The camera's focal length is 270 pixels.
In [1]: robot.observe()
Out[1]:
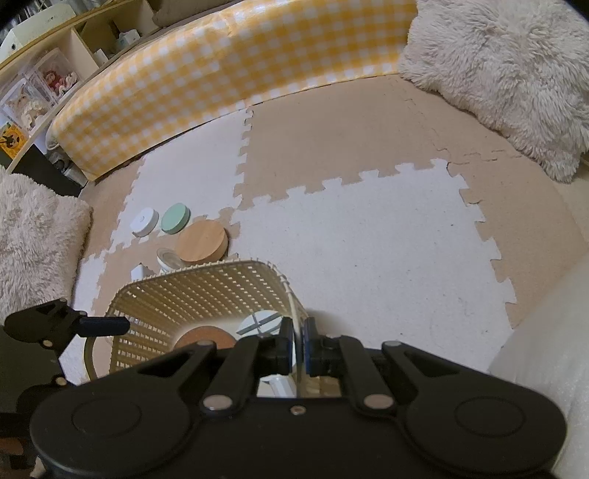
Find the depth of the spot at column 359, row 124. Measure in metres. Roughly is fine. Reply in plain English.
The spot at column 359, row 124 is at a depth of 0.38 m.
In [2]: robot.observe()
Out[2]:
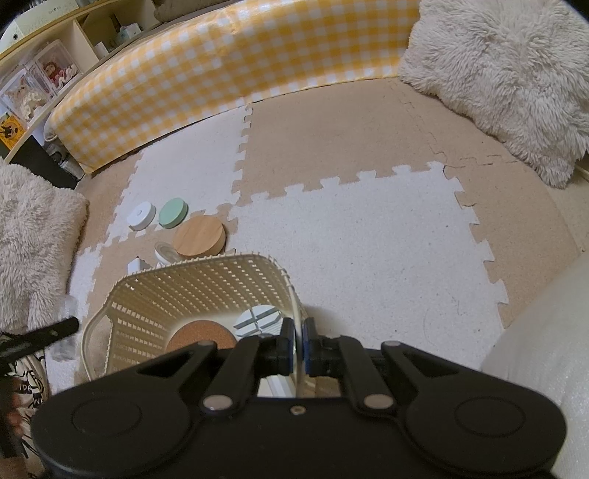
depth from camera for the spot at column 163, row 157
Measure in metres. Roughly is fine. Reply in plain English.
The spot at column 163, row 157 has a depth from the camera of 0.50 m.
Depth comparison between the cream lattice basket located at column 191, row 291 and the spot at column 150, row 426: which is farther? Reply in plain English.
Between the cream lattice basket located at column 191, row 291 and the spot at column 150, row 426, the object deeper in the scene is the cream lattice basket located at column 191, row 291.
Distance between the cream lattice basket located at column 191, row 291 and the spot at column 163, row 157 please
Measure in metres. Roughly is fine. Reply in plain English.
The cream lattice basket located at column 191, row 291 and the spot at column 163, row 157 are 0.40 m apart.
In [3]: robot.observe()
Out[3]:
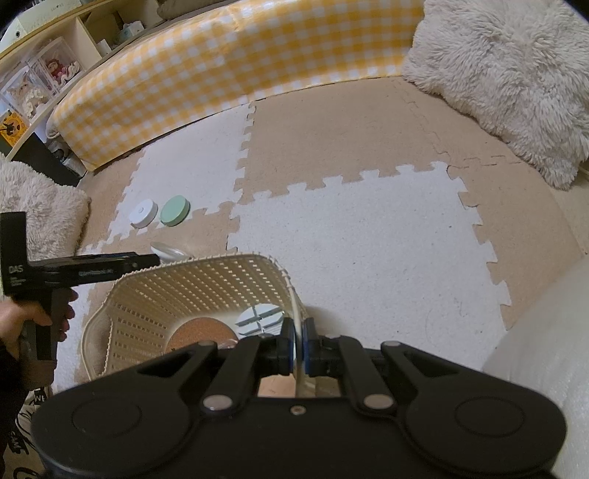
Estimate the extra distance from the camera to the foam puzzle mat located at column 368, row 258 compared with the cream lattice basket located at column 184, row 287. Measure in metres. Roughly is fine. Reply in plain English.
In this image, the foam puzzle mat located at column 368, row 258 is behind the cream lattice basket located at column 184, row 287 by roughly 0.05 m.
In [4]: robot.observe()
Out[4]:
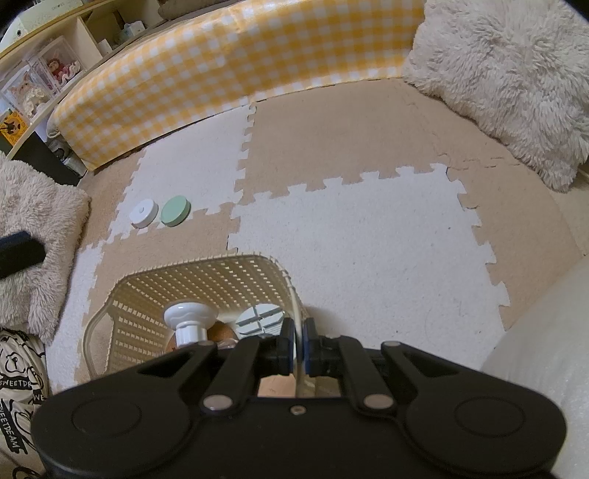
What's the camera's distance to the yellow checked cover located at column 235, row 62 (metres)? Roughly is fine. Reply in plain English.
The z-distance from the camera to the yellow checked cover located at column 235, row 62 is 0.41 m.
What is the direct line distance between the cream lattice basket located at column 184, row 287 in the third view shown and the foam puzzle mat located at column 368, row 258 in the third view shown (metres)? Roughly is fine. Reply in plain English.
The foam puzzle mat located at column 368, row 258 in the third view shown lies at a distance from the cream lattice basket located at column 184, row 287 in the third view shown of about 0.18 m.
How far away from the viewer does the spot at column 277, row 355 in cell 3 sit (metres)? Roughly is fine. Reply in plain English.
The spot at column 277, row 355 in cell 3 has a depth from the camera of 0.09 m.
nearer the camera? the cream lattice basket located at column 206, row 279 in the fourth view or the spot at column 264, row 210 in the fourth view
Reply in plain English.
From the camera's viewpoint, the closer of the cream lattice basket located at column 206, row 279 in the fourth view and the spot at column 264, row 210 in the fourth view is the cream lattice basket located at column 206, row 279 in the fourth view.
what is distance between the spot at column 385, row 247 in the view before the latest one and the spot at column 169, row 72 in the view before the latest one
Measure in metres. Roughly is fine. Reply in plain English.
The estimated distance from the spot at column 169, row 72 in the view before the latest one to the spot at column 385, row 247 in the view before the latest one is 0.51 m.
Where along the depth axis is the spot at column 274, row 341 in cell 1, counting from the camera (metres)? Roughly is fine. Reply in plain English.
By my estimate, the spot at column 274, row 341 in cell 1 is 0.10 m from the camera.
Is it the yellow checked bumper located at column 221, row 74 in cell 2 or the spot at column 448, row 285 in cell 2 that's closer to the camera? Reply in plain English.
For the yellow checked bumper located at column 221, row 74 in cell 2 versus the spot at column 448, row 285 in cell 2, closer to the camera is the spot at column 448, row 285 in cell 2.
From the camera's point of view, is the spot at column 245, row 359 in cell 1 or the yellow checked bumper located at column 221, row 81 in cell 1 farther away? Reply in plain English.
Seen from the camera, of the yellow checked bumper located at column 221, row 81 in cell 1 and the spot at column 245, row 359 in cell 1 the further one is the yellow checked bumper located at column 221, row 81 in cell 1.
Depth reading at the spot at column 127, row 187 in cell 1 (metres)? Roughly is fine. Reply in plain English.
The photo places the spot at column 127, row 187 in cell 1 at a depth of 0.52 m.
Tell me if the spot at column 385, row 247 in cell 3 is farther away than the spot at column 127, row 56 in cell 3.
Nope
